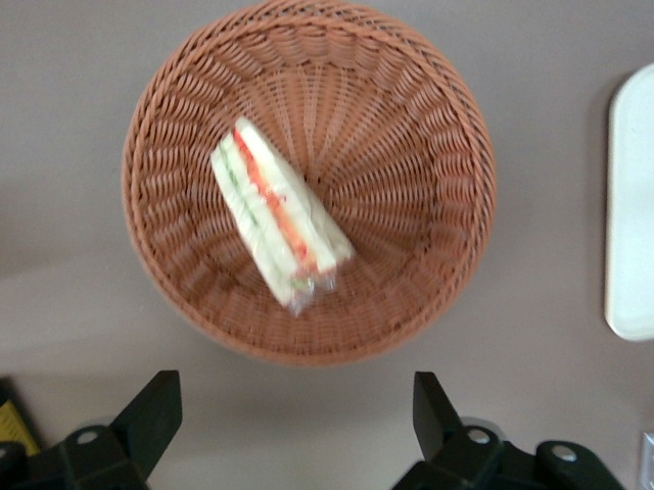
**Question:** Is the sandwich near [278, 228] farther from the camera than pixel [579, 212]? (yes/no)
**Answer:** no

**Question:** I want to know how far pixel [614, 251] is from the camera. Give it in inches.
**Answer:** Pixel [614, 251] sits about 15.0 in away.

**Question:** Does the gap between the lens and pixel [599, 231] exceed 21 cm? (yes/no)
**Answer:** yes

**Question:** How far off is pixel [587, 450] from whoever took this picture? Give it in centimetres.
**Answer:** 9.6 cm or so.

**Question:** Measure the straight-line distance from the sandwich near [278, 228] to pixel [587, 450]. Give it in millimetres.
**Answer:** 207 mm or so.

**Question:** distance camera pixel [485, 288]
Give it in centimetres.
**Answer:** Around 39.9 cm.

